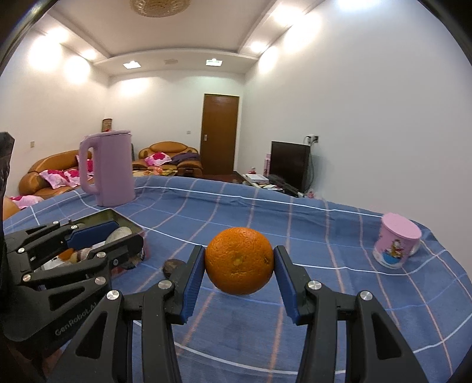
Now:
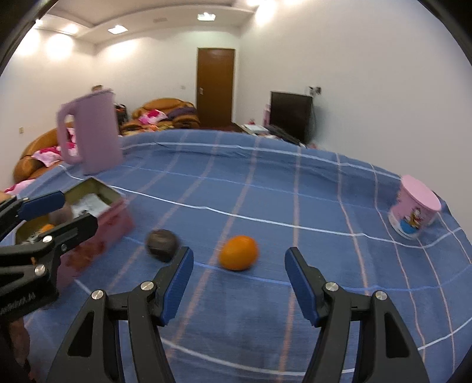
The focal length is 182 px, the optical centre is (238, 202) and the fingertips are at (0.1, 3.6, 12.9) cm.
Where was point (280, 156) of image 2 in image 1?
[275, 205]
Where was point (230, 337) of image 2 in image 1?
[229, 341]
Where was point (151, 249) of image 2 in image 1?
[166, 272]
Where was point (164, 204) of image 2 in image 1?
[175, 241]
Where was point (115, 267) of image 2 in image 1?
[133, 286]
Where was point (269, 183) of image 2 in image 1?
[265, 229]
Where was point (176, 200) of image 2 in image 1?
[186, 239]
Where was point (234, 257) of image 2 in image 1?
[234, 281]
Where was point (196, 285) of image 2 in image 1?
[202, 303]
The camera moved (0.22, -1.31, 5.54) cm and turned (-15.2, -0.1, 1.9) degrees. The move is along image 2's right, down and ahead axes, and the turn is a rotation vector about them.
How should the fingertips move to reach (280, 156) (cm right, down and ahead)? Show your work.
Match in image 1: (275, 205)
Lens distortion: small
With the camera's turn undone = (275, 205) rotated by (15.2, 0.1, -1.9) degrees = (276, 154)
Disparity in x = 276 − 280 = -4 px, too small to triangulate
Depth ≈ 34.5 cm
Right of the camera ≈ 8.3 cm
Down from the camera ≈ -9.2 cm
From the fingertips = (right, down, depth) − fingertips = (8.3, -9.2, 34.5) − (0.1, 3.6, 12.9) = (8.2, -12.8, 21.6) cm
Is that point where the fingertips would close? no
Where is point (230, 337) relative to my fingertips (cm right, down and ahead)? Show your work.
Match in image 1: (229, 341)
Lens distortion: too large to triangulate
Depth ≈ 11.9 cm
Right of the camera ≈ -0.7 cm
Down from the camera ≈ 11.1 cm
From the fingertips = (right, down, depth) − fingertips = (-0.7, 11.1, 11.9) − (0.1, 3.6, 12.9) = (-0.8, 7.5, -1.0) cm
Is that point where the fingertips would close? no
